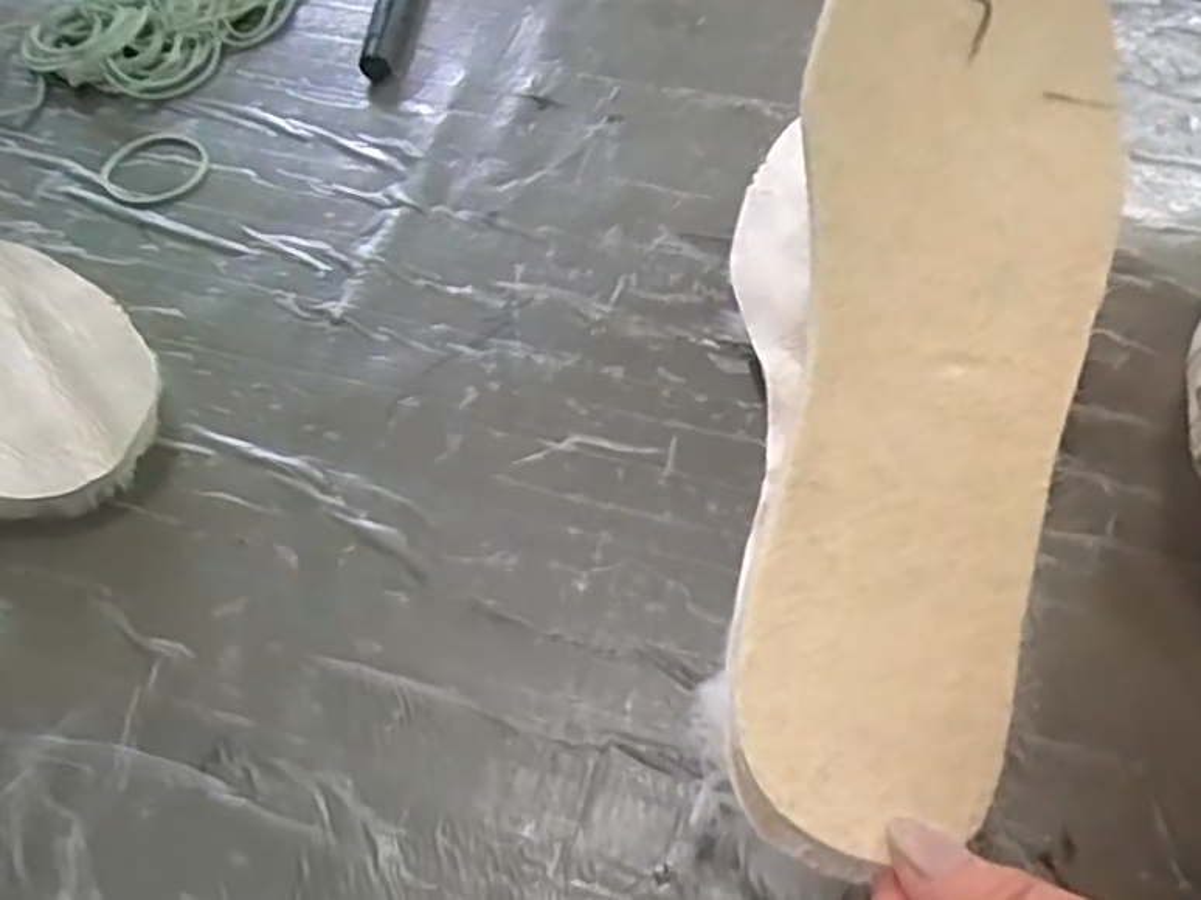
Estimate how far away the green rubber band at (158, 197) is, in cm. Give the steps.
Edge pixels: (100, 187), (206, 149)
True size ≈ 4.7 cm
Size in the image = √((206 − 100)² + (187 − 149)²) = 113 px
Focal length ≈ 960 px
Distance from the camera = focal length × true size ÷ size in the image = 960 × 4.7 ÷ 113 = 39.9 cm
